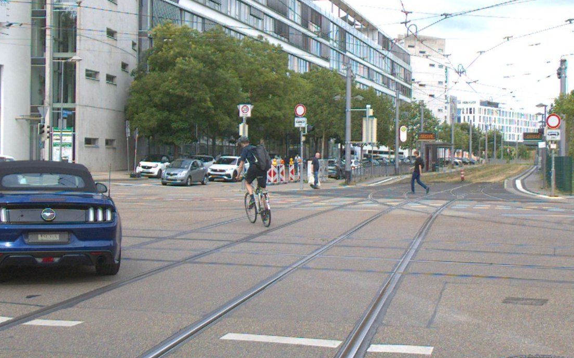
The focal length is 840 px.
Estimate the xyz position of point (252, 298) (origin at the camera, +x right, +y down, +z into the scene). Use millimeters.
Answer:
(-377, 1243, 9199)

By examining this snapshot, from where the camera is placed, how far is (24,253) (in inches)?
356

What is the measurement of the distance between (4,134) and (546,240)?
45823 mm

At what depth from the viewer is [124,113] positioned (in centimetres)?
6203

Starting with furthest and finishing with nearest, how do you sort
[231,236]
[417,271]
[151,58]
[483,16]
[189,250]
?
[151,58] > [483,16] > [231,236] > [189,250] > [417,271]

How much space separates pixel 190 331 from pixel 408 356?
6.58ft

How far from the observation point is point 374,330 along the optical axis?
7.42m

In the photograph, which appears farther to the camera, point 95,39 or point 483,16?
point 95,39

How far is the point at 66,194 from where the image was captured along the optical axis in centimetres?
966

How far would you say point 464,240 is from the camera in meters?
16.0

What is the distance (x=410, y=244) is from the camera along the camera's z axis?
15.0 meters

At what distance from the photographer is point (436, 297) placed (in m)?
9.35

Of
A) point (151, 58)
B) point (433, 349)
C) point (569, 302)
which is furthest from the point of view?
point (151, 58)

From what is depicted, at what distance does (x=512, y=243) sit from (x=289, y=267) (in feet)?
18.1

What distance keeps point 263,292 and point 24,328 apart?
9.71 feet

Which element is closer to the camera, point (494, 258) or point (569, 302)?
point (569, 302)

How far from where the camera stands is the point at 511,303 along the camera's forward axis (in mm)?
9003

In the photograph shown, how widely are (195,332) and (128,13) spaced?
58.1 m

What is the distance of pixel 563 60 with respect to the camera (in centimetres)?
4472

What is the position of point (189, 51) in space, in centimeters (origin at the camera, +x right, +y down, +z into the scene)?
(-674, -839, 5747)

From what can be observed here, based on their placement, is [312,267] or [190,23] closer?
[312,267]

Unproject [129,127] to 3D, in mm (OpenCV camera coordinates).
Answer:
(-10513, -3312, 55791)

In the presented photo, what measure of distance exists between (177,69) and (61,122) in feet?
32.2
